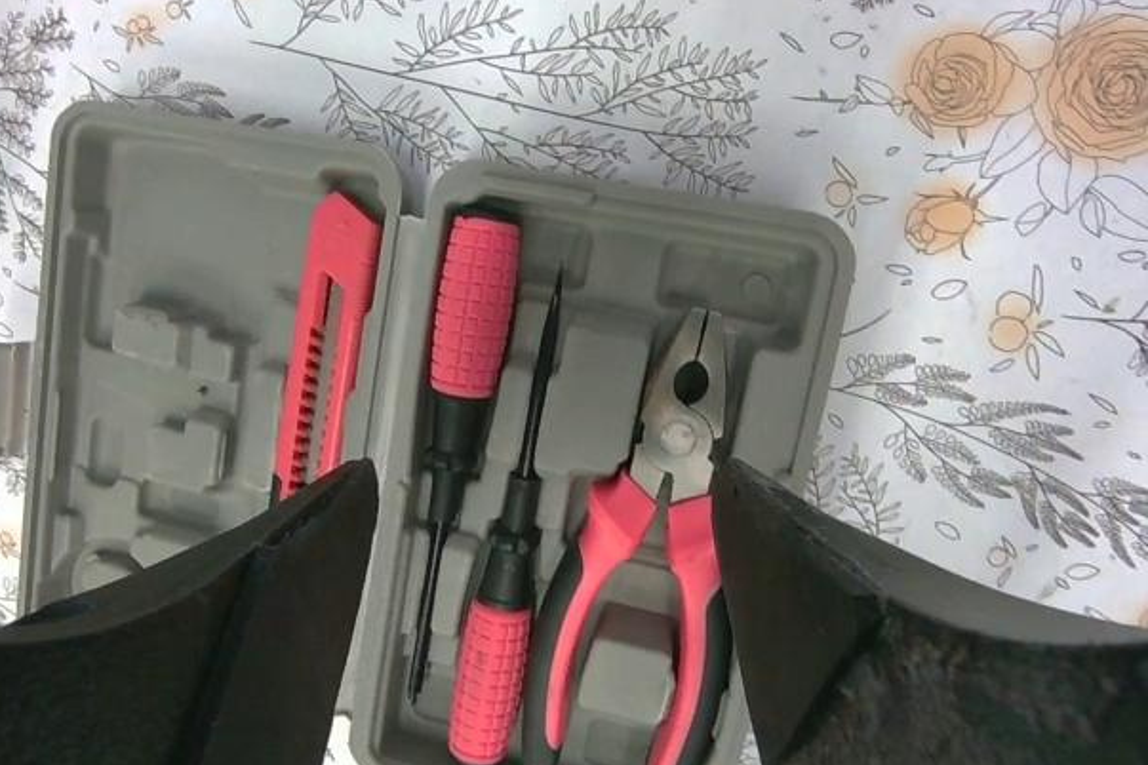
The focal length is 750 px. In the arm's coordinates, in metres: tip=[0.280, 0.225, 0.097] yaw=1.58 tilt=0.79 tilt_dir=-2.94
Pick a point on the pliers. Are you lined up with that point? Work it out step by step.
Pliers: at (680, 429)
Going straight down, the gripper lands at: (593, 422)
Gap right in the picture ≈ 0.026 m
Gap up in the picture ≈ -0.001 m
Picture right, in the arm's axes = (cos(yaw), sin(yaw)) = (cos(1.58), sin(1.58)) = (-0.009, 1.000)
Picture up, in the arm's axes = (-sin(yaw), cos(yaw)) = (-1.000, -0.009)
Move = gap right * picture right + gap up * picture up = 0.026 * (-0.009, 1.000) + (-0.001) * (-1.000, -0.009) = (0.001, 0.026) m
Target = tip + move = (0.280, 0.225) + (0.001, 0.026) = (0.281, 0.251) m
Length of the move = sqrt(0.001^2 + 0.026^2) = 0.026 m
Lined up (within 0.02 m)? 0.026 >= 0.02, so no
